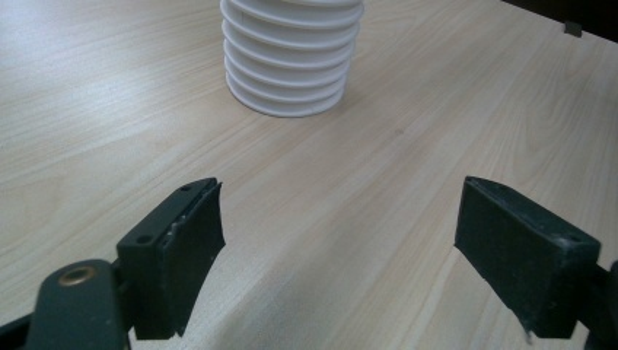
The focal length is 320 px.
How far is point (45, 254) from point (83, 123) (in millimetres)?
84

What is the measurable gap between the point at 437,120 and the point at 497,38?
20.8cm

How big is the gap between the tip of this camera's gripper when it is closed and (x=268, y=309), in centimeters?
5.7

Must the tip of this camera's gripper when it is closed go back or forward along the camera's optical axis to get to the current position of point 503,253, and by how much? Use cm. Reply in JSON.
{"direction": "back", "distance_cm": 4.0}

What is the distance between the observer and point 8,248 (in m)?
0.130

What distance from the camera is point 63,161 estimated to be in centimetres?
16.2

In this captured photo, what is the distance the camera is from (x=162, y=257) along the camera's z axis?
0.209 ft

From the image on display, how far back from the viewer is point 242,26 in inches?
6.88

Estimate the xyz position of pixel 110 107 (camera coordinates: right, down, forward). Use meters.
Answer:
(-0.122, -0.042, 0.193)

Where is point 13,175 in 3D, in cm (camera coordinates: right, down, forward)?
(-14.4, 0.0, 15.3)

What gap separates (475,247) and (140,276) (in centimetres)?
8.2

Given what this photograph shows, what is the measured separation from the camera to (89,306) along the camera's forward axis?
0.053m

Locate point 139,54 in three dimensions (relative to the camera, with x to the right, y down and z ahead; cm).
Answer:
(-12.6, -9.0, 23.4)

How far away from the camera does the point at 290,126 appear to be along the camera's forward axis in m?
0.206

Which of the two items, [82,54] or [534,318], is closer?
[534,318]

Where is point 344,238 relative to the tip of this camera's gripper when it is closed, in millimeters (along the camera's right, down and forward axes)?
(8, 24, 44)

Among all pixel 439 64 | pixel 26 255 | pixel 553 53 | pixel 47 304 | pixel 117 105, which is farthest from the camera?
pixel 553 53

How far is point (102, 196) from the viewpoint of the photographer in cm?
15.3

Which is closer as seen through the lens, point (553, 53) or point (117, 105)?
point (117, 105)

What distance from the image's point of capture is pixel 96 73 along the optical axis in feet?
0.695

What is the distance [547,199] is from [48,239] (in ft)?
0.883

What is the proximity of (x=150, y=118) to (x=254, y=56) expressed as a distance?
0.074 meters

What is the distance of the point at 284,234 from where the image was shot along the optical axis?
0.154 m

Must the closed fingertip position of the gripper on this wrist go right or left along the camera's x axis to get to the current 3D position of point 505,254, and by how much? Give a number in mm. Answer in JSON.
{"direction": "right", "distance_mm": 36}

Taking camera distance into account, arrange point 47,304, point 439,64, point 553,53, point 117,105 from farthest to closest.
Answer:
point 553,53 > point 439,64 > point 117,105 > point 47,304

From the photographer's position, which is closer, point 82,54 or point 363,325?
point 363,325

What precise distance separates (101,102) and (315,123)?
0.134 m
